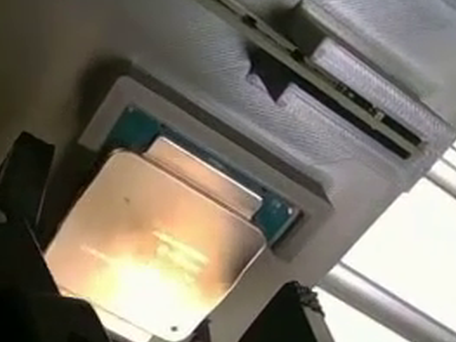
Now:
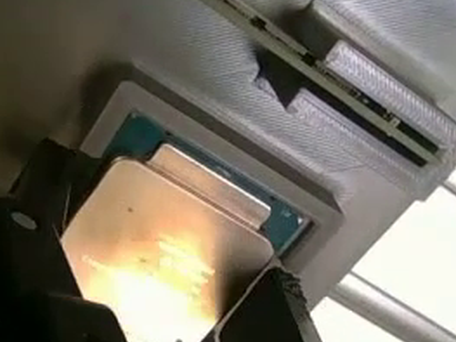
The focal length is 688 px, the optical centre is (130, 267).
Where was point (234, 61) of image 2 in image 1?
[227, 58]
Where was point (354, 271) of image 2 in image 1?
[342, 261]
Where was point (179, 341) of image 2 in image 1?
[174, 327]
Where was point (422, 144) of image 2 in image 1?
[405, 137]
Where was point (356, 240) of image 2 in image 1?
[345, 231]
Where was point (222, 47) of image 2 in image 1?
[216, 44]
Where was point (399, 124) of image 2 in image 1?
[383, 117]
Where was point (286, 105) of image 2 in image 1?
[276, 99]
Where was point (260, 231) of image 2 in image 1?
[253, 222]
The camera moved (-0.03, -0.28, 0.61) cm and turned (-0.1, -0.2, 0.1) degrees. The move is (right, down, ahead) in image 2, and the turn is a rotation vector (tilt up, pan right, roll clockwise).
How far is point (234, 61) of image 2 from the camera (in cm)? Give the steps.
In image 1: (227, 58)
Lens distortion: small
Corrected for the turn = (227, 58) rotated by (0.1, 0.2, -0.1) degrees = (229, 56)
Shift in x = 229 - 234 = -5 px, too small to triangulate
Estimated depth ≈ 14.2 cm
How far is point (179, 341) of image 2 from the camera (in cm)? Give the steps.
In image 1: (174, 327)
Lens distortion: small
Corrected for the turn = (174, 327) rotated by (0.1, 0.2, -0.1) degrees = (177, 326)
Shift in y = 326 - 341 = -15 px
Pixels from centre = 326 - 267 = 59 px
Depth = (focal length × move down - pixels from centre × move ahead) / shift = (688 × (-0.28) - 59 × 0.61) / (-15) = (-192.64 - 35.99) / (-15) = -228.63 / (-15) = 15.2 cm
